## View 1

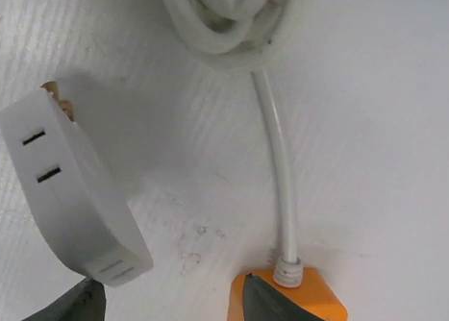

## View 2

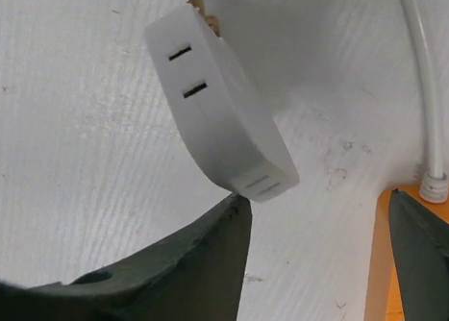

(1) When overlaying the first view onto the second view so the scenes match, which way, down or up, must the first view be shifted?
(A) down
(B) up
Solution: (B) up
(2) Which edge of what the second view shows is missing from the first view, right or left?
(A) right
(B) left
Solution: (B) left
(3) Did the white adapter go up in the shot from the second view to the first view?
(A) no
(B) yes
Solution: (A) no
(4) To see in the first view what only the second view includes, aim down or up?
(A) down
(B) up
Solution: (A) down
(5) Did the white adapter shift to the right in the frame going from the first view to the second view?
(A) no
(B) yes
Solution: (B) yes
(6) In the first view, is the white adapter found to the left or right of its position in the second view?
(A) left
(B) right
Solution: (A) left
